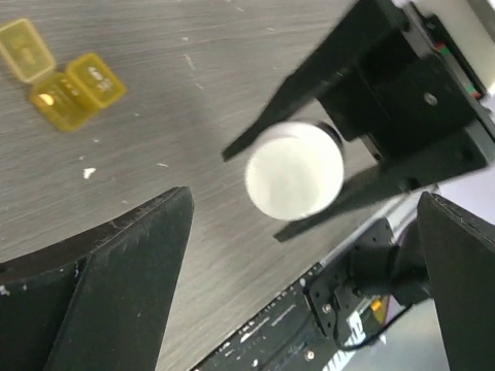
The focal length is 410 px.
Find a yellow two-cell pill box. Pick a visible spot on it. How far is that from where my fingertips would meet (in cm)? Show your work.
Where the fingertips would meet: at (303, 199), depth: about 14.9 cm
Yellow two-cell pill box: at (17, 40), depth: about 27.6 cm
Forward = object depth - fingertip depth = 27.6 - 14.9 = 12.7 cm
Right of the fingertips: about -20.0 cm
Down from the fingertips: about -9.5 cm
Distance = sqrt(forward^2 + right^2 + down^2) = sqrt(12.7^2 + (-20.0)^2 + (-9.5)^2) = 25.5 cm
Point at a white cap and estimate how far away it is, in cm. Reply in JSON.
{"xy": [294, 171], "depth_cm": 18.4}
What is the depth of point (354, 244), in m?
0.54
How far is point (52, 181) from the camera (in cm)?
30.2
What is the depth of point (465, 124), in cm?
19.6
